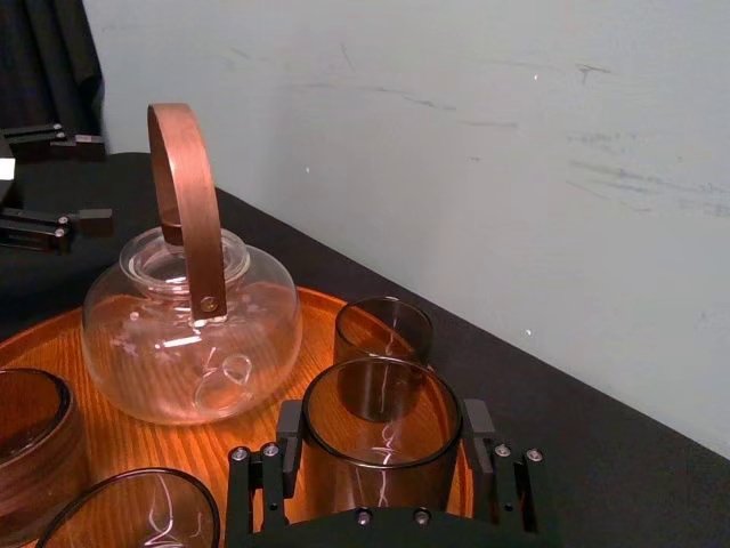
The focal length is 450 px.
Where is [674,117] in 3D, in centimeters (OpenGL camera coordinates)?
(18.7, 10.0, -27.0)

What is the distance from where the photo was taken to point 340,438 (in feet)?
0.663

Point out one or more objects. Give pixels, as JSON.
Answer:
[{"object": "glass teapot", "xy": [195, 331]}]

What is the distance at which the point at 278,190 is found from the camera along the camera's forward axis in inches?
22.53

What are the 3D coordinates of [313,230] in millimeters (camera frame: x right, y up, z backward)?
(-67, 62, -549)

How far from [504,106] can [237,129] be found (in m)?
0.380

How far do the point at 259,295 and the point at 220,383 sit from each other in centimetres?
5.9

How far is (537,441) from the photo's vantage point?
301 millimetres

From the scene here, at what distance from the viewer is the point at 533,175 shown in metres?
0.342

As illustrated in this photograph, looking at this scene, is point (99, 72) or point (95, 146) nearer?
point (95, 146)

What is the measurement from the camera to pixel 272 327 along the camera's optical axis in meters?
0.287

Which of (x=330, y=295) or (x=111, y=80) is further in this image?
(x=111, y=80)

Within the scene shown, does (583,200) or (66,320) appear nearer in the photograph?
(583,200)

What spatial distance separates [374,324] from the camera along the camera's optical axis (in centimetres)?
32.8

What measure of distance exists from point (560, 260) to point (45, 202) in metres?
0.614

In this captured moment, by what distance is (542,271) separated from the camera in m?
0.361

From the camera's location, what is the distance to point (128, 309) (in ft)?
0.863

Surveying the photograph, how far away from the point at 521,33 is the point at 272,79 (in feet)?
0.992
